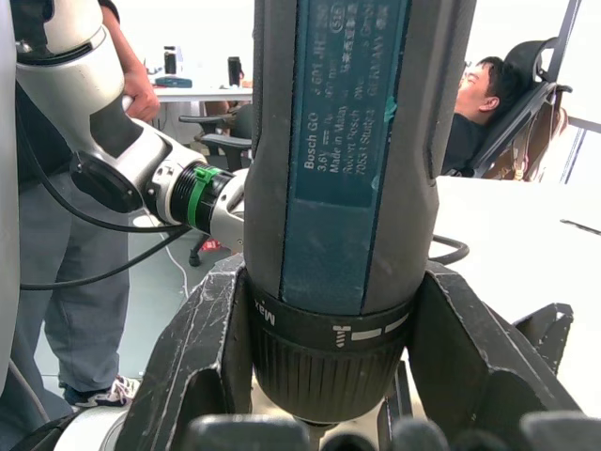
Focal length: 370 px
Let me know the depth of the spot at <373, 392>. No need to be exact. 8 cm
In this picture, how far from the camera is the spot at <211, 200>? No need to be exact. 28 cm
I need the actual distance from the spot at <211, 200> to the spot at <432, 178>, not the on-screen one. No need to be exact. 23 cm
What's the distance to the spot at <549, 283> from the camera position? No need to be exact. 36 cm
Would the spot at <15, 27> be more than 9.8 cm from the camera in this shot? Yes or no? Yes
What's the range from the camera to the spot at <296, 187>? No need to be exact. 6 cm
